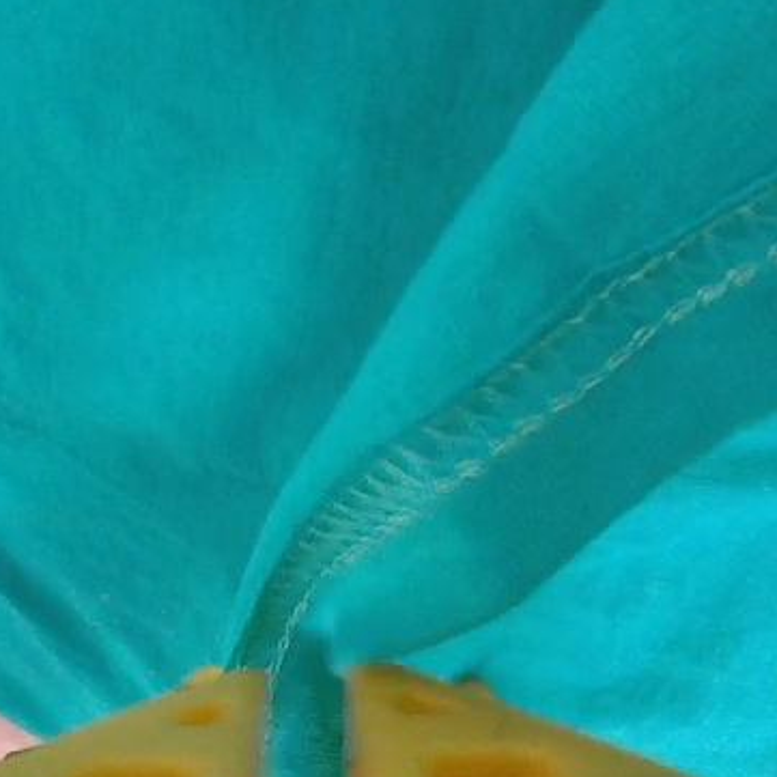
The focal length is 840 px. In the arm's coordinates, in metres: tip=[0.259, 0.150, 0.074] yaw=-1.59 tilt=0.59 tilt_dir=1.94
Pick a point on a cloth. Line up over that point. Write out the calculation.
Cloth: at (149, 280)
Spot straight below the gripper: (502, 420)
Error right in the picture ≈ -0.068 m
Error up in the picture ≈ 0.008 m
Picture right, in the arm's axes = (cos(yaw), sin(yaw)) = (cos(-1.59), sin(-1.59)) = (-0.019, -1.000)
Picture up, in the arm's axes = (-sin(yaw), cos(yaw)) = (1.000, -0.019)
Move = error right × picture right + error up × picture up = -0.068 × (-0.019, -1.000) + 0.008 × (1.000, -0.019) = (0.009, 0.068) m
Target = tip + move = (0.259, 0.150) + (0.009, 0.068) = (0.268, 0.218) m
Distance to move = √(0.009² + 0.068²) = 0.069 m
Lined up before moving (within 0.02 m)? 0.069 ≥ 0.02, so no
